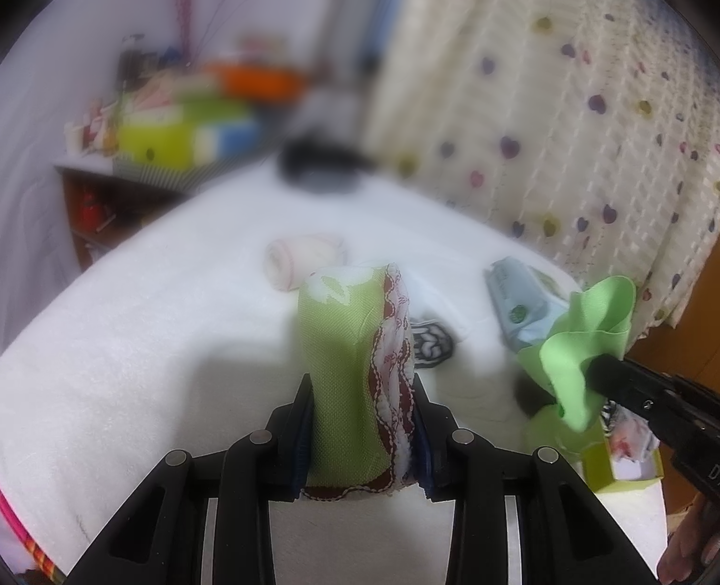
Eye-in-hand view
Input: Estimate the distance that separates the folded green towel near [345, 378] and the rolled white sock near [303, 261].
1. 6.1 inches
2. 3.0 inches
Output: 1. 6.1 inches
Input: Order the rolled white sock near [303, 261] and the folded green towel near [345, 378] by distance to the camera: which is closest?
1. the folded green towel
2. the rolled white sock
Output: 1. the folded green towel
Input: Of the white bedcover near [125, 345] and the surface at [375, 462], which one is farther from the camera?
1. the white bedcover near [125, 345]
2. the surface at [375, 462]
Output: 1. the white bedcover near [125, 345]
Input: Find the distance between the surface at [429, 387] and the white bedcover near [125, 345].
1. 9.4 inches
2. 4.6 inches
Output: 1. 9.4 inches
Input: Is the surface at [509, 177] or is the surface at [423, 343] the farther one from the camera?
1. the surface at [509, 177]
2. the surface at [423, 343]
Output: 1. the surface at [509, 177]
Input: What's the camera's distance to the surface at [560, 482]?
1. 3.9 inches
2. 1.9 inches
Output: 2. 1.9 inches
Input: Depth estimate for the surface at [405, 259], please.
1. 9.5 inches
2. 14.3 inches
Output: 2. 14.3 inches
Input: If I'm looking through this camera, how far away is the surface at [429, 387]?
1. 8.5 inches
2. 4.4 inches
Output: 1. 8.5 inches
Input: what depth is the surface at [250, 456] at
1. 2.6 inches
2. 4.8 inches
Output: 1. 2.6 inches
